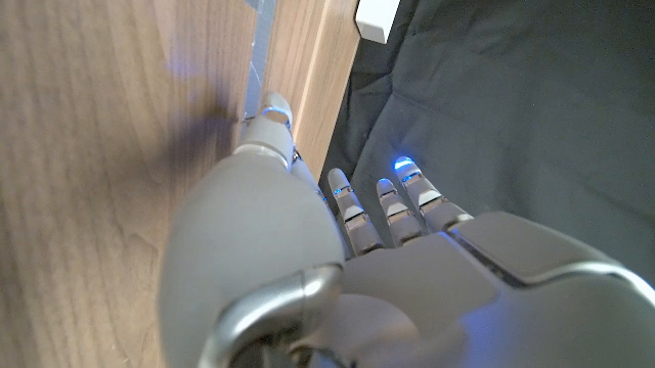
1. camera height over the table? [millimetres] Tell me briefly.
It's 118 mm up.
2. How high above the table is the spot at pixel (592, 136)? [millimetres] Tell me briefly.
It's 430 mm up.
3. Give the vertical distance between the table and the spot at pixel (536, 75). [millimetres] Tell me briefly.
It's 304 mm up.
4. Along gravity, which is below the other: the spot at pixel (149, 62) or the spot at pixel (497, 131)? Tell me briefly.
The spot at pixel (149, 62) is lower.
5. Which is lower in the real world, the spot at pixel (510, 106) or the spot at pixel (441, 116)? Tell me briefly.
It's the spot at pixel (441, 116).
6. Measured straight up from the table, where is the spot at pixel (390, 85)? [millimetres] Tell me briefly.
It's 68 mm up.
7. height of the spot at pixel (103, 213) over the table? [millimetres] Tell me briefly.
It's 0 mm up.
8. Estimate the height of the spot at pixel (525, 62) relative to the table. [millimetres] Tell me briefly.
It's 280 mm up.
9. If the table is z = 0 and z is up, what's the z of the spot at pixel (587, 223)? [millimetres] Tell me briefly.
Its height is 498 mm.
